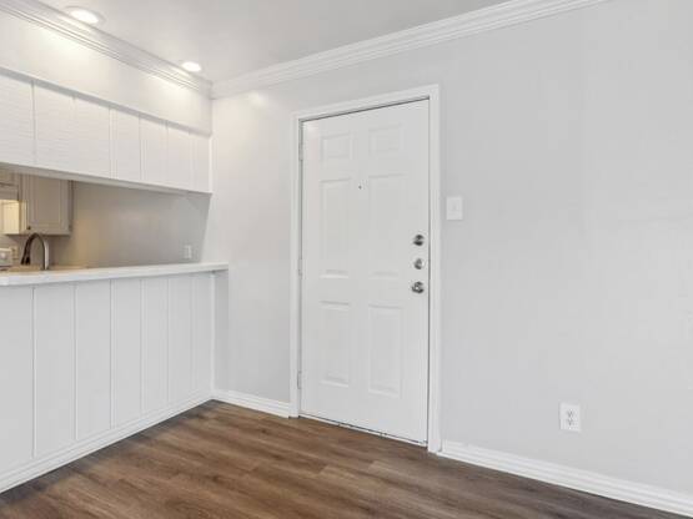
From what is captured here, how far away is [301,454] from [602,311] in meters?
1.78

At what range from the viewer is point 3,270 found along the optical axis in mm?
4065

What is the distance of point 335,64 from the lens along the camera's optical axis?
2.71 metres

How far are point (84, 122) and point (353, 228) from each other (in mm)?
1710

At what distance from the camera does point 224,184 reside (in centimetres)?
320

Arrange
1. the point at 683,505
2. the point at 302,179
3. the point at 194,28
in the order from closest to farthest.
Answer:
the point at 683,505
the point at 194,28
the point at 302,179

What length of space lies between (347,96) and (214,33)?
0.87m

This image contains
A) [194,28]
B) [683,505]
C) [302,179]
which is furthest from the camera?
[302,179]

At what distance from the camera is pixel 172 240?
343cm

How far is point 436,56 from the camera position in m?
2.40

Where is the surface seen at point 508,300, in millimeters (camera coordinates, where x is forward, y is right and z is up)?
(2220, 870, -217)

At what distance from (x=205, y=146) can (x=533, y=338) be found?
8.79 feet

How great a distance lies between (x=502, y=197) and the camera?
7.31ft

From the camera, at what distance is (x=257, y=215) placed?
305cm

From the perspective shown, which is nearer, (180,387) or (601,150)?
(601,150)

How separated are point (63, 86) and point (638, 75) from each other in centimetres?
295

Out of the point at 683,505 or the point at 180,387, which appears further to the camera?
the point at 180,387

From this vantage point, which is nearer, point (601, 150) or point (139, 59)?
point (601, 150)

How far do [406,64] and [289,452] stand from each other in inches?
94.6

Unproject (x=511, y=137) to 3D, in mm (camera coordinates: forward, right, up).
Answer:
(2208, 878, 649)

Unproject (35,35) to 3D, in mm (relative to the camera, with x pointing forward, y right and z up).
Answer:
(2173, -1634, 1178)

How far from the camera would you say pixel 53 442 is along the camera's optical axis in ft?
7.18

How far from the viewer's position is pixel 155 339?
2.76 m
